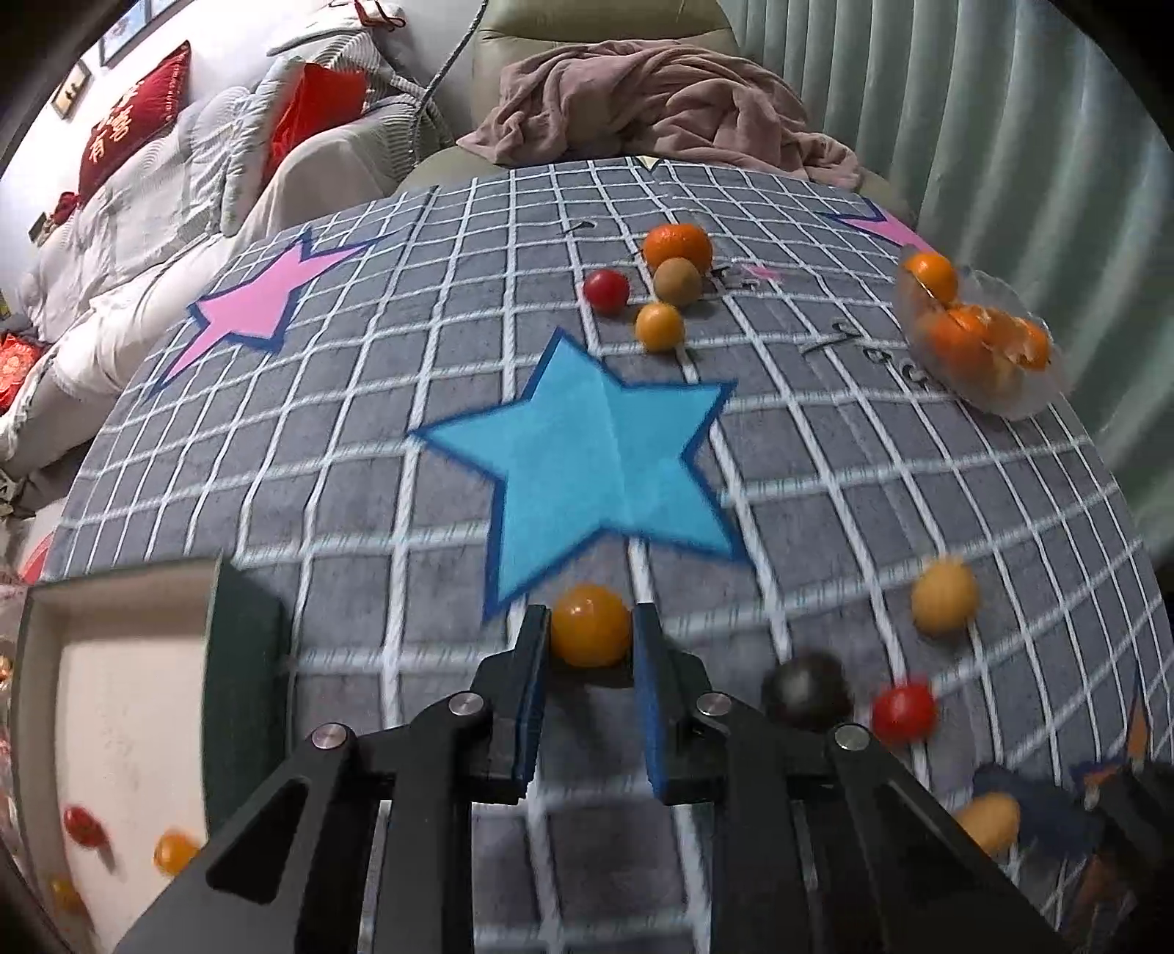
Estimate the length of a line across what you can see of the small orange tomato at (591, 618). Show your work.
Actual span: about 2.3 cm
Opposite edges: (591, 584), (591, 669)
Span in the image = 669 - 584 = 85 px
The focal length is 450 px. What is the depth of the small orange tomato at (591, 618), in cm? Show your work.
Distance from the camera = focal length * actual span / span in the image = 450 * 2.3 / 85 = 12.2 cm
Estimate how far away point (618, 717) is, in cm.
11.4
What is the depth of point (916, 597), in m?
0.12
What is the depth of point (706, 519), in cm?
14.8
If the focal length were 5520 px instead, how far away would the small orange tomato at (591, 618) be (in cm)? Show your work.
Distance from the camera = focal length * actual span / span in the image = 5520 * 2.3 / 85 = 149.4 cm
